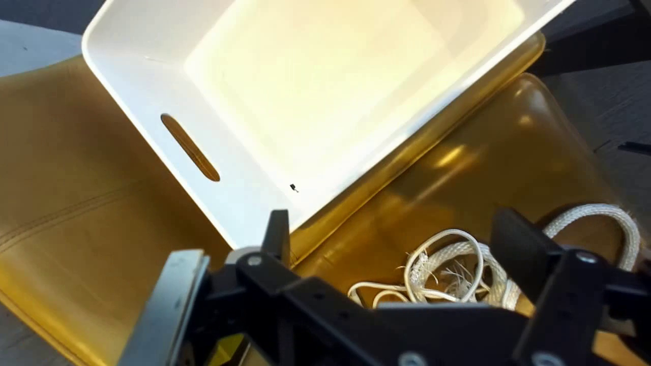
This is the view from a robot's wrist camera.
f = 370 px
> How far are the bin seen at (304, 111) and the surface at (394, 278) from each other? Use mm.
262
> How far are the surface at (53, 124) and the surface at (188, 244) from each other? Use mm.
201
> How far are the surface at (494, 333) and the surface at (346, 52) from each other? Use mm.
430
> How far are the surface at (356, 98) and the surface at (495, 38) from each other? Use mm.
171
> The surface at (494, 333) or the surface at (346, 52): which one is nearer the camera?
surface at (494, 333)
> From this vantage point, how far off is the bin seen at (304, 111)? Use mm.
493
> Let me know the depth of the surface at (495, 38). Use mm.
424
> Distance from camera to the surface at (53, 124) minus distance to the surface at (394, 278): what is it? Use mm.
-104
